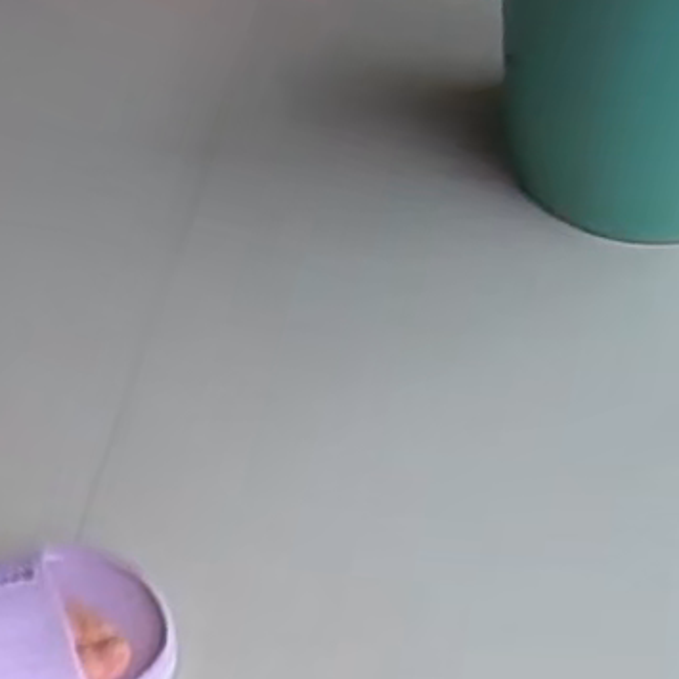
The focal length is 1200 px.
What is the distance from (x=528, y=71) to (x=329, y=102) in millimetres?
222

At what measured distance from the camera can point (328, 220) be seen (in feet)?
3.450

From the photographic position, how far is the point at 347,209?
1043 mm

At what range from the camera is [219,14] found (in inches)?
43.73

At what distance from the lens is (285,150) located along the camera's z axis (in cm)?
104.6

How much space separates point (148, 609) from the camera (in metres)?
0.658

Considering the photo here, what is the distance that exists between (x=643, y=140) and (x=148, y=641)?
456 millimetres

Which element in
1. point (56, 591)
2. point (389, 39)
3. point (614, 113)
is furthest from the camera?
point (389, 39)

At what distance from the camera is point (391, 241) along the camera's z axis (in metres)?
1.033

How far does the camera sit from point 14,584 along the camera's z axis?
2.149ft

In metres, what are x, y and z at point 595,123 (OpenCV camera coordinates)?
(0.180, -0.151, 0.822)

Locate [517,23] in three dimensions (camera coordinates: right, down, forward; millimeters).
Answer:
(125, -222, 826)

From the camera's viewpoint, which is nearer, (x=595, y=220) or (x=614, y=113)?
(x=614, y=113)

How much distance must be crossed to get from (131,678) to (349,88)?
21.58 inches

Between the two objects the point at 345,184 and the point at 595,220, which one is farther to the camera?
the point at 345,184

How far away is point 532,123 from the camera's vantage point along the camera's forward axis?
0.874 m

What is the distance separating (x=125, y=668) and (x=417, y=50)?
0.556m

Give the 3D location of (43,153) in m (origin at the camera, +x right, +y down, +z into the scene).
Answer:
(-0.268, -0.169, 1.092)

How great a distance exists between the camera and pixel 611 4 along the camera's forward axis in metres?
0.727

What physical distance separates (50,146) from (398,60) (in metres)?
0.331

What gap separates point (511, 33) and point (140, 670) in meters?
0.495

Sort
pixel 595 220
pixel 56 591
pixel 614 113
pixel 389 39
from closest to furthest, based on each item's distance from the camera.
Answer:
pixel 56 591
pixel 614 113
pixel 595 220
pixel 389 39

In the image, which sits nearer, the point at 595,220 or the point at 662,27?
the point at 662,27
